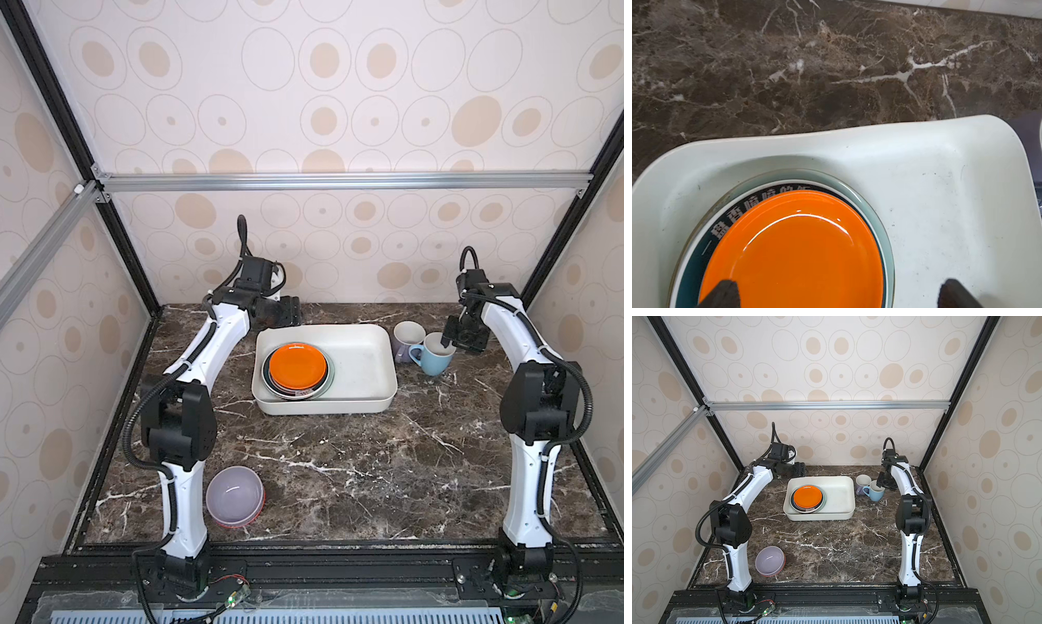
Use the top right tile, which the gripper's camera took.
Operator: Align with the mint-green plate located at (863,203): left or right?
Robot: right
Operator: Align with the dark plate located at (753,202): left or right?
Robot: left
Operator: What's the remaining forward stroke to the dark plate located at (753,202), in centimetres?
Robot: 12.4 centimetres
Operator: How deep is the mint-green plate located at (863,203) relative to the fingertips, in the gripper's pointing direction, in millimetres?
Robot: 161 millimetres
